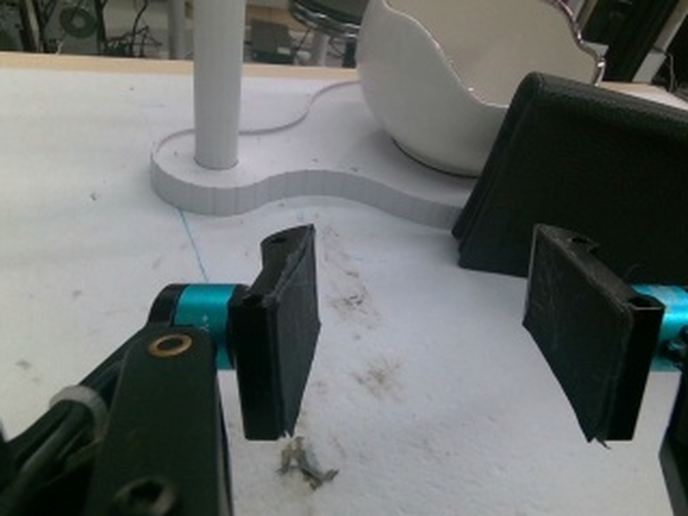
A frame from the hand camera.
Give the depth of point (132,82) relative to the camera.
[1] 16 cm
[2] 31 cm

2

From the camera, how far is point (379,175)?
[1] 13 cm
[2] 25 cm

2

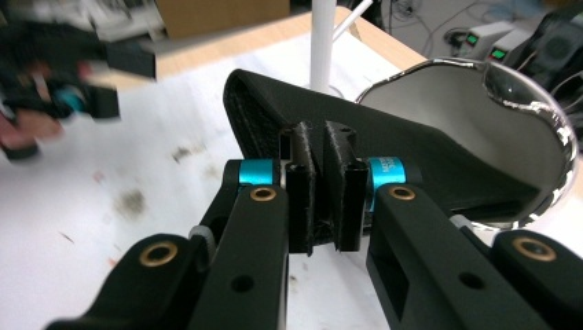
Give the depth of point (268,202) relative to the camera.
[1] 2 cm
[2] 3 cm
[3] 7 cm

3

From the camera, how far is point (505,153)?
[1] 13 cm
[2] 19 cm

2

